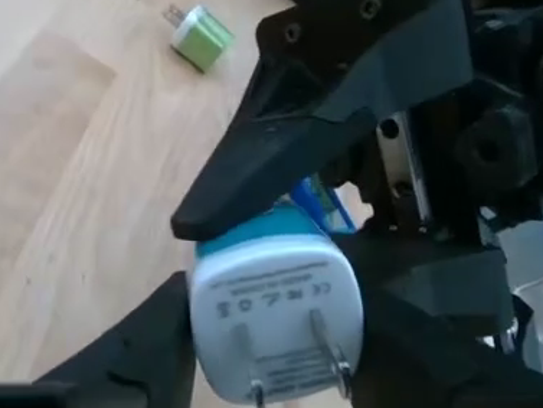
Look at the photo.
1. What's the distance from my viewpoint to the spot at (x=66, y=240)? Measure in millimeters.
~194 mm
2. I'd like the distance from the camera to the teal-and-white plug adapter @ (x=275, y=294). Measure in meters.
~0.081 m
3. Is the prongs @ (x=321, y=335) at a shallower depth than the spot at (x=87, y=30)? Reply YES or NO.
YES
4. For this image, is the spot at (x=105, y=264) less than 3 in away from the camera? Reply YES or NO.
NO
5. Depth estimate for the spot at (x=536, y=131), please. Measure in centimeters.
~13.4 cm
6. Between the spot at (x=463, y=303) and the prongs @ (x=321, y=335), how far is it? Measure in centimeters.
~6.5 cm
